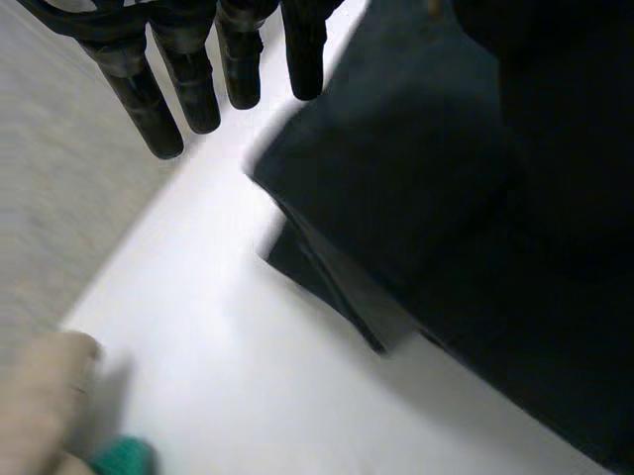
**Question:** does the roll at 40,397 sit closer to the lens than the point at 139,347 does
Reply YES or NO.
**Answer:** YES

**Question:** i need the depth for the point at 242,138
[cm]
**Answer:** 45.6 centimetres.

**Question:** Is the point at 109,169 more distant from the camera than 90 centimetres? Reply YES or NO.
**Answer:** NO

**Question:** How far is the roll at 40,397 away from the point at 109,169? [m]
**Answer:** About 0.385 metres, straight-line.

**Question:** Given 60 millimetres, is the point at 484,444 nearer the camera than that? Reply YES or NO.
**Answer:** NO

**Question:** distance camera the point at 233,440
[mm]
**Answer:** It's about 198 millimetres away.

